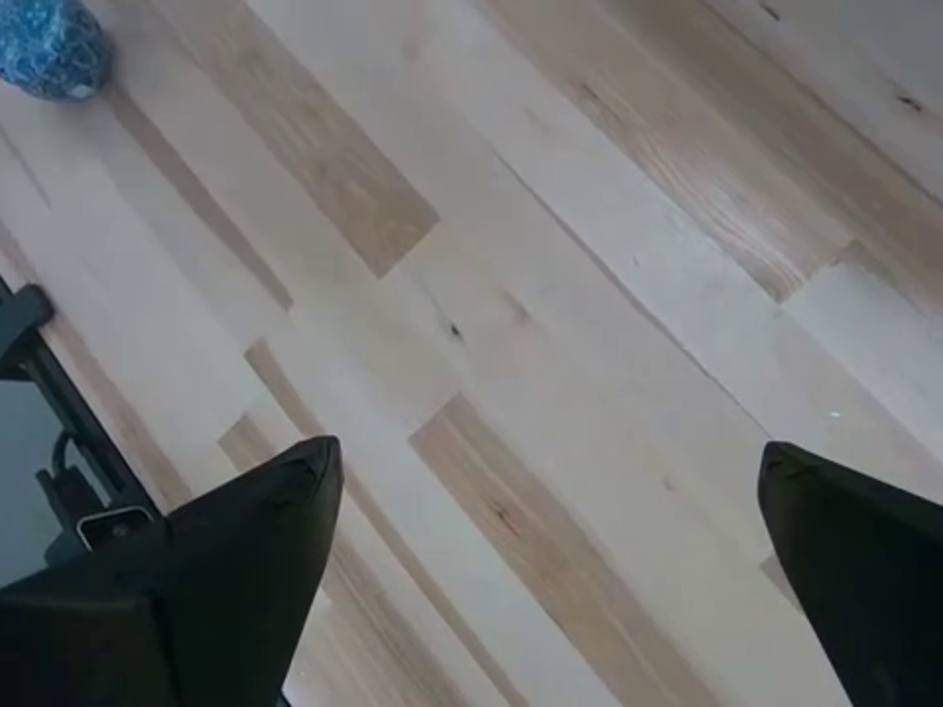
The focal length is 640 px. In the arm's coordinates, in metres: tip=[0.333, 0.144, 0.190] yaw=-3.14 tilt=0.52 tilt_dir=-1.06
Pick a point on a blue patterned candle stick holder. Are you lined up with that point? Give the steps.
Blue patterned candle stick holder: pixel (44, 40)
Going straight down, the gripper lands at: (632, 435)
Offset right in the image ≈ -0.321 m
Offset up in the image ≈ 0.222 m
Image right, in the arm's axes = (cos(yaw), sin(yaw)) = (cos(-3.14), sin(-3.14)) = (-1.000, -0.002)
Image up, in the arm's axes = (-sin(yaw), cos(yaw)) = (0.002, -1.000)
Move = offset right · image right + offset up · image up = -0.321 · (-1.000, -0.002) + 0.222 · (0.002, -1.000) = (0.321, -0.221) m
New position = tip + move = (0.333, 0.144) + (0.321, -0.221) = (0.654, -0.077) m
Distance to move = √(0.321² + (-0.221)²) = 0.390 m
Lined up (within 0.02 m)? 0.390 ≥ 0.02, so no
